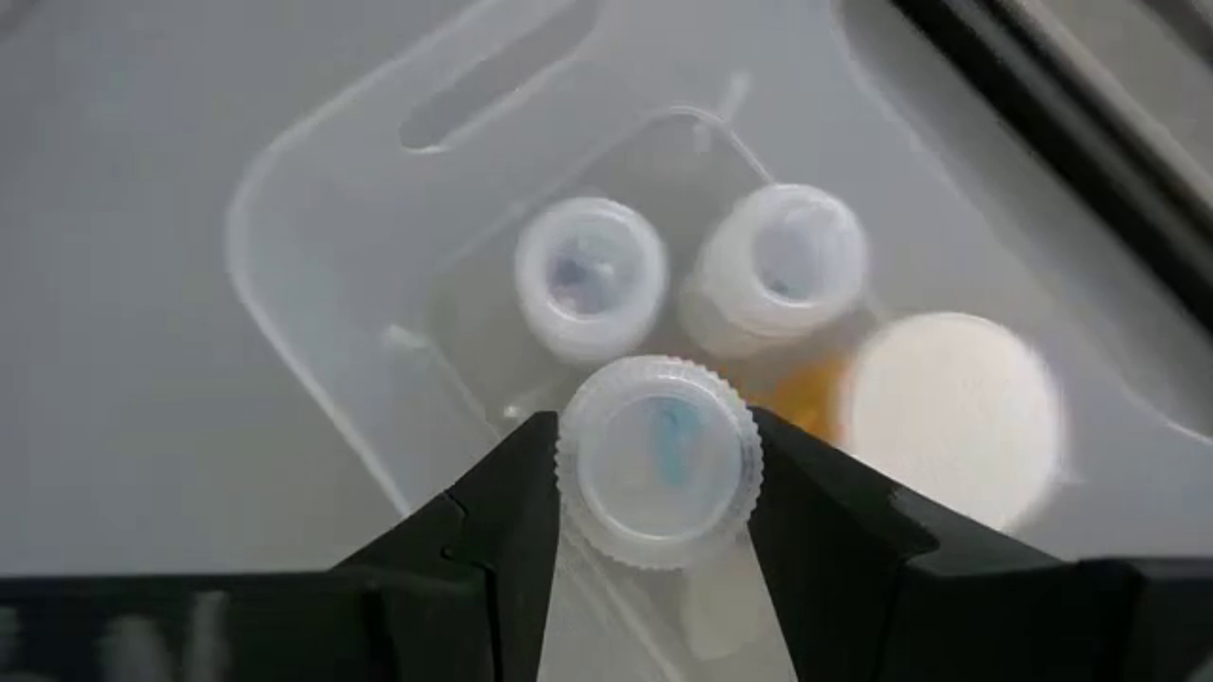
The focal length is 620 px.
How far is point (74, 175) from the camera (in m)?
0.196
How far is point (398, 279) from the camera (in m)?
0.193
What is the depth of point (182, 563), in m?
0.181
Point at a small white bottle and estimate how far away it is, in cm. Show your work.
Pixel: (778, 277)
Edges: (736, 205), (801, 336)
Span in pixels = √((801 − 736)² + (336 − 205)²) = 146 px
Physical span ≈ 3.1 cm
Distance = focal length × physical span ÷ span in pixels = 620 × 3.1 ÷ 146 = 13.2 cm
